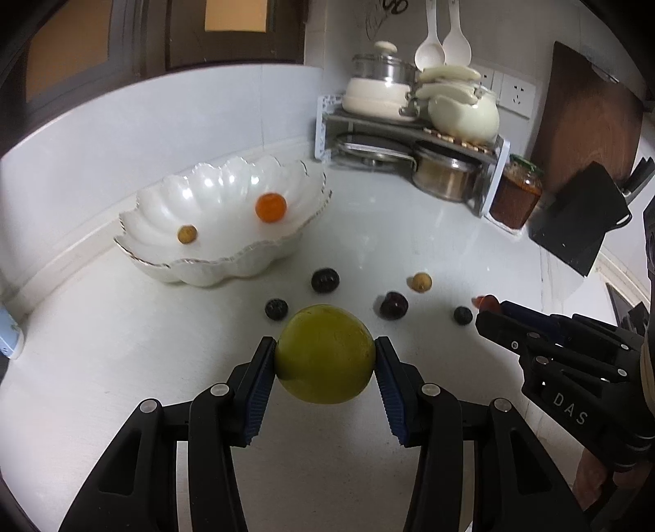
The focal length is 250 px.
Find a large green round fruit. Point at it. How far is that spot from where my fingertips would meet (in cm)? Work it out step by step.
Where the fingertips would meet: pixel (324, 343), depth ≈ 13.1 cm
Large green round fruit: pixel (326, 350), depth ≈ 9.7 cm
Ahead = object depth - fingertip depth = 9.7 - 13.1 = -3.4 cm
Right of the fingertips ≈ 0.1 cm
Down from the fingertips ≈ -0.6 cm
Total distance = √(ahead² + right² + down²) = √((-3.4)² + 0.1² + (-0.6)²) = 3.5 cm
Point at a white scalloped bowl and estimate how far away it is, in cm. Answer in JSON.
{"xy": [185, 196], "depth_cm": 34.8}
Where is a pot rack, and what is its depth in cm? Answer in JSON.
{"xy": [330, 113], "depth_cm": 47.6}
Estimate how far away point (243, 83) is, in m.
0.354
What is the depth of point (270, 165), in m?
0.380
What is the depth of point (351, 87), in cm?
42.0
